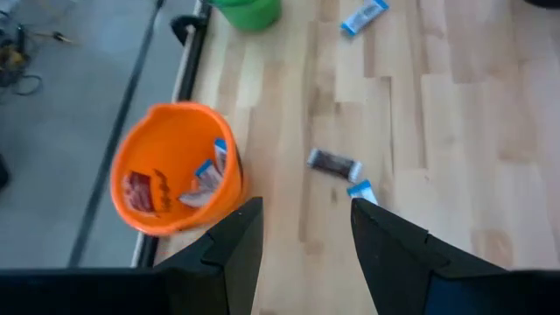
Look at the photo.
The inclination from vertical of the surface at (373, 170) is 90°.
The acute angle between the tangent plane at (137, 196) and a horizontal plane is 79°.
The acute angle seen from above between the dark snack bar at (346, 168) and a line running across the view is 24°.
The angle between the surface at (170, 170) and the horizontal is 70°.
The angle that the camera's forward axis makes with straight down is 25°.
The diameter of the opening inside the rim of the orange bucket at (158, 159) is 158 mm.
